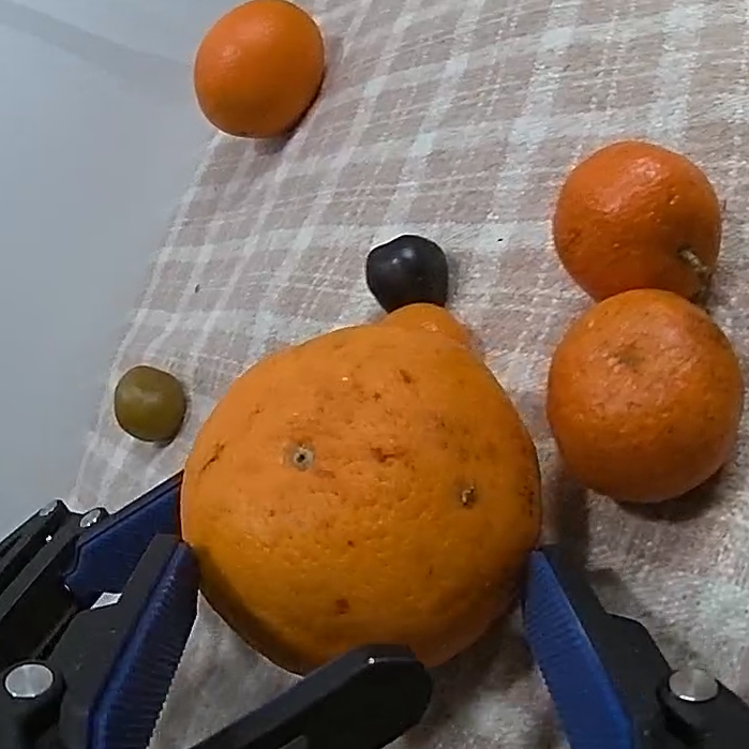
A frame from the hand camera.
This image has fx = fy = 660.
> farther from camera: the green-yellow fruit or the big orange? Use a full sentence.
Of the green-yellow fruit and the big orange, the camera is farther from the green-yellow fruit.
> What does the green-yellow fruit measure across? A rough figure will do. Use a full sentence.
Measured across, the green-yellow fruit comes to 3 centimetres.
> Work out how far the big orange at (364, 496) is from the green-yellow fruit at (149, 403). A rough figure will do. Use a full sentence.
The 3D distance between the big orange and the green-yellow fruit comes to 19 centimetres.
